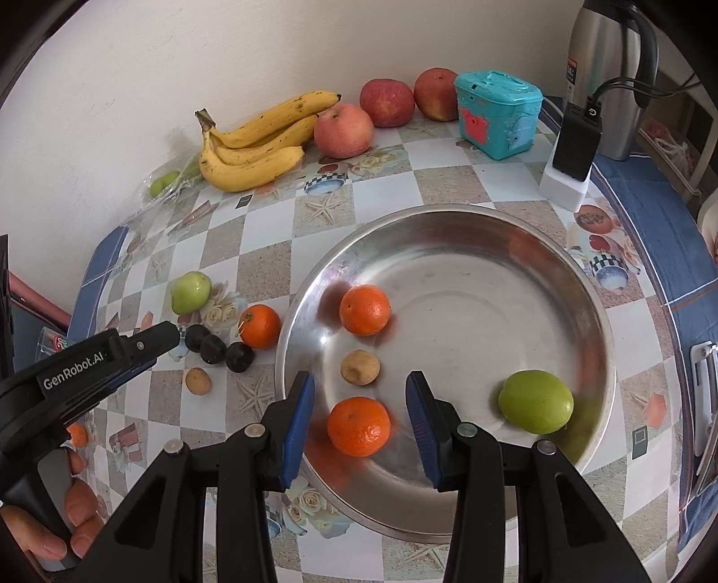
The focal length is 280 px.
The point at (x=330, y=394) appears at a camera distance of 19.6 centimetres.
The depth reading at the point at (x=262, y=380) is 21.9 centimetres.
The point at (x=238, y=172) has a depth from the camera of 31.0 centimetres.
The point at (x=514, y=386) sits 14.3 centimetres from the camera.
